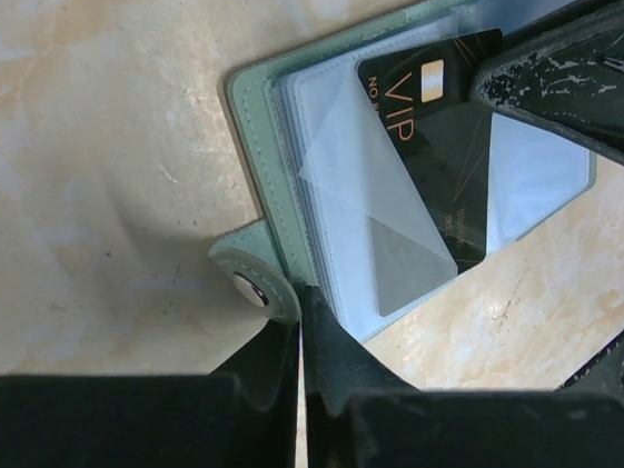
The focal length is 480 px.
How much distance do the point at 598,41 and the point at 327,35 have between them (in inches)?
2.78

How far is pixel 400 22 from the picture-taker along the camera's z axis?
5.59 inches

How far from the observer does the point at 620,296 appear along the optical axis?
0.311 m

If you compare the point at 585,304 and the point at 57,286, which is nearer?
the point at 57,286

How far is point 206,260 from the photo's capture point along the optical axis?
0.131 meters

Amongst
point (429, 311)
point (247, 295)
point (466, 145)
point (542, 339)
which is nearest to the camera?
point (247, 295)

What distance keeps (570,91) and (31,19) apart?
0.134 metres

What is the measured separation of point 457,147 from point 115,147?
0.353 ft

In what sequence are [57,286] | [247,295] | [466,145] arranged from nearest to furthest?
[57,286], [247,295], [466,145]

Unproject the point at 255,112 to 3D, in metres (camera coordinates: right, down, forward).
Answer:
(-0.015, -0.031, 0.124)

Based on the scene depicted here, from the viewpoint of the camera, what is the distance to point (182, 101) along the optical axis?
0.115 m

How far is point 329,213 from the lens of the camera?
14.3cm

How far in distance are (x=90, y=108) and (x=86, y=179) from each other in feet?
0.052

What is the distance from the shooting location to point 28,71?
9.5 cm

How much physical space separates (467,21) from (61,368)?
15.3 centimetres

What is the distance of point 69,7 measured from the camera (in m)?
0.096

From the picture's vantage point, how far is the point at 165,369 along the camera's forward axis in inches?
5.31

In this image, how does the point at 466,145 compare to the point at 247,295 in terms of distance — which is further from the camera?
the point at 466,145

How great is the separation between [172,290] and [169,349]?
0.059ft

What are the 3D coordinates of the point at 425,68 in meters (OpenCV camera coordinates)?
(0.034, -0.049, 0.144)

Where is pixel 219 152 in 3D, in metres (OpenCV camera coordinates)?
(-0.024, -0.021, 0.124)

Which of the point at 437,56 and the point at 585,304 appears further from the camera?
the point at 585,304

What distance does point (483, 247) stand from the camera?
7.32 inches
